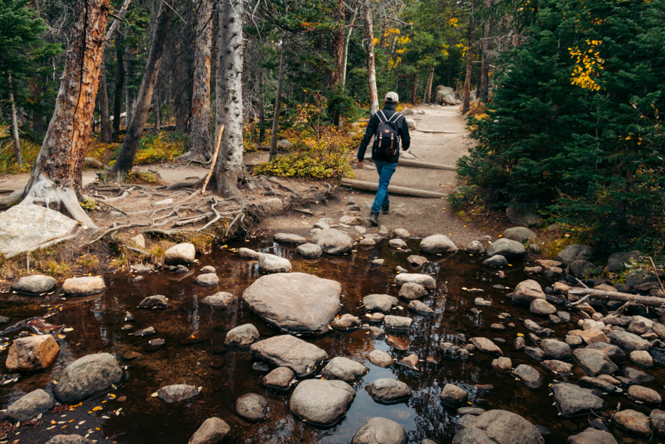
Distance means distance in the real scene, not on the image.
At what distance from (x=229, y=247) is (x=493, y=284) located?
4.89 metres

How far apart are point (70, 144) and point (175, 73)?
478 inches

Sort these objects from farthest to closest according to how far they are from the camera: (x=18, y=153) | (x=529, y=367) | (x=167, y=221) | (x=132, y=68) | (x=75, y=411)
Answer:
(x=132, y=68) > (x=18, y=153) > (x=167, y=221) > (x=529, y=367) > (x=75, y=411)

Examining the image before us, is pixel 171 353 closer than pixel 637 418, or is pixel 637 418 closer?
pixel 637 418

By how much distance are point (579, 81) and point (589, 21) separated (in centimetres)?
123

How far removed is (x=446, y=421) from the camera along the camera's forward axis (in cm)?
342

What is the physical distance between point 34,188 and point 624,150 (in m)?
9.65

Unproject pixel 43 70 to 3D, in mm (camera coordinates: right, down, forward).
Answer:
(-8803, -4620, 11836)

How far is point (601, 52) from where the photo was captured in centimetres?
662

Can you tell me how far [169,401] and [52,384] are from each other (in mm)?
1126

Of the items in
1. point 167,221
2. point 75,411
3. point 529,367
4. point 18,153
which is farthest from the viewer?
point 18,153

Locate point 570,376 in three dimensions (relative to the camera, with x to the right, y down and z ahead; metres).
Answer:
(2.48, 1.61, 4.06)

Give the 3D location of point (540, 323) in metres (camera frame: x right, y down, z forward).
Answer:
(2.78, 1.35, 5.18)

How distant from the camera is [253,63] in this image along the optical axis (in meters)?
18.4

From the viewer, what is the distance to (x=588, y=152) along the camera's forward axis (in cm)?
616

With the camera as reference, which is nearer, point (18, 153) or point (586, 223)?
point (586, 223)

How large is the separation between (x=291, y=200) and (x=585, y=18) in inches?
273

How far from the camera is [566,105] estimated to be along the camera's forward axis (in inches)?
303

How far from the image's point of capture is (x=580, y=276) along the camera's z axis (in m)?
6.45

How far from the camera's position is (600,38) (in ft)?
22.5

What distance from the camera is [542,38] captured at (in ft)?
24.7

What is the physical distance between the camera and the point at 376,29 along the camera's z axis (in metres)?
18.2

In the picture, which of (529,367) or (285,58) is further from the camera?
(285,58)
